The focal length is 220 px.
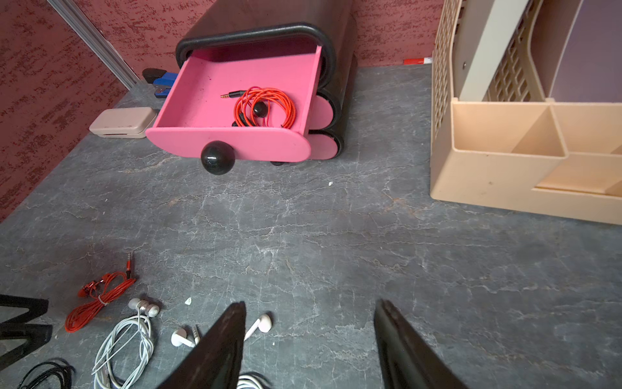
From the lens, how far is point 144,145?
48.5cm

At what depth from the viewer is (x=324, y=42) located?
212 mm

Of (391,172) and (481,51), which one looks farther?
(391,172)

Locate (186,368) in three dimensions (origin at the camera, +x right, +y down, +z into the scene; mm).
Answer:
(-34, 47, 61)

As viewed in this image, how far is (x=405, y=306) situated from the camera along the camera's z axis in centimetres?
23.1

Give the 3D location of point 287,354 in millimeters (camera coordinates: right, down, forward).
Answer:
(-20, 162, 231)

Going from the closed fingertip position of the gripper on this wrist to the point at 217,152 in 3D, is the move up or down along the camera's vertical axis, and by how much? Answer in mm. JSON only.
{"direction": "up", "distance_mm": 82}

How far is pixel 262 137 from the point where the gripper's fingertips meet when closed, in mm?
137

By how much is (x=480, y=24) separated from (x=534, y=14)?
117 mm

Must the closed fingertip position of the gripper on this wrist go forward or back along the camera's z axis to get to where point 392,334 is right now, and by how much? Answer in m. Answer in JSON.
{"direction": "back", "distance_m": 0.020}

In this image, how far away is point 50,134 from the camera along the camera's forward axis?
0.550m

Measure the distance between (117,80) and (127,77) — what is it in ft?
0.094

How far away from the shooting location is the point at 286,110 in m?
0.224

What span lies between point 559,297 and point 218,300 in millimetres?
361

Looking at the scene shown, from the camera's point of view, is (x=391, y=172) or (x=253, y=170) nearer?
(x=391, y=172)

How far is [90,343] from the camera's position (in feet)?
0.924

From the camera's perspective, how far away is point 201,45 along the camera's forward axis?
9.54 inches

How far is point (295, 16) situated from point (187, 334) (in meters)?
0.349

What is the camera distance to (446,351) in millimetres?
206

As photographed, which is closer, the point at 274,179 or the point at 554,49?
the point at 554,49

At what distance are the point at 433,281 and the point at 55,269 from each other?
0.560 metres

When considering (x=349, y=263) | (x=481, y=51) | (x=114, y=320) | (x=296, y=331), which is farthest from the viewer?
(x=114, y=320)

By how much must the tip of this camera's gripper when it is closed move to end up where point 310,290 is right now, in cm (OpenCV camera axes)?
(0.4, 6.0, 16.4)

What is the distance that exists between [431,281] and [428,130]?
0.215 meters

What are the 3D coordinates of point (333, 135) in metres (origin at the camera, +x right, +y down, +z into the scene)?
(0.038, -0.071, 0.306)

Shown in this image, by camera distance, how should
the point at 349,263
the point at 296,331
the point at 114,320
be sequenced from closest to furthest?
the point at 296,331, the point at 349,263, the point at 114,320

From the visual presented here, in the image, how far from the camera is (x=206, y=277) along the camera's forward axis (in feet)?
0.968
